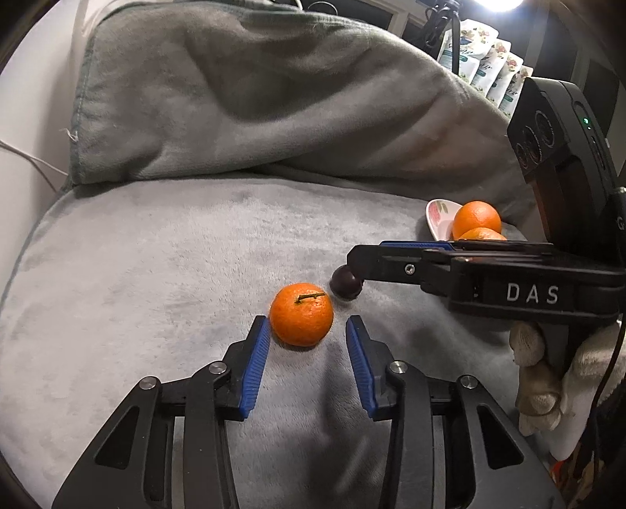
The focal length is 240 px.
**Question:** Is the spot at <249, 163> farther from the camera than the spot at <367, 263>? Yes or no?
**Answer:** Yes.

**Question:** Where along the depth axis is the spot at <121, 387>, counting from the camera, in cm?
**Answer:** 8.7 centimetres.

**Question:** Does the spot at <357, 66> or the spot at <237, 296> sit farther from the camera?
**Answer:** The spot at <357, 66>.

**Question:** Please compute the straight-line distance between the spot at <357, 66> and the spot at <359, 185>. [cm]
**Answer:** 14.8 centimetres.

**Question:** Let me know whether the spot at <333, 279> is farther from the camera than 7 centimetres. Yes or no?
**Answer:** Yes.

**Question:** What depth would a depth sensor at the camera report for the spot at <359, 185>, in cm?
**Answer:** 28.9 centimetres.

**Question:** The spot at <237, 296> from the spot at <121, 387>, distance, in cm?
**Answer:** 9.5 centimetres.

